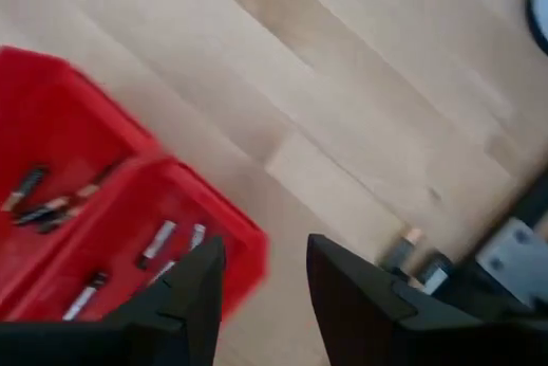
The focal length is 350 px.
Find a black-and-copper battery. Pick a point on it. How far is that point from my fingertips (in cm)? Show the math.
Where the fingertips would meet: pixel (270, 248), depth ≈ 10.9 cm
Black-and-copper battery: pixel (33, 179), depth ≈ 29.3 cm
Ahead = object depth − fingertip depth = 29.3 − 10.9 = 18.4 cm
Right of the fingertips ≈ -18.5 cm
Down from the fingertips ≈ -2.8 cm
Distance = √(ahead² + right² + down²) = √(18.4² + (-18.5)² + (-2.8)²) = 26.2 cm
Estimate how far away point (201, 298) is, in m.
0.064
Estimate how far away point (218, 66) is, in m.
0.300
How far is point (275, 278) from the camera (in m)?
0.308
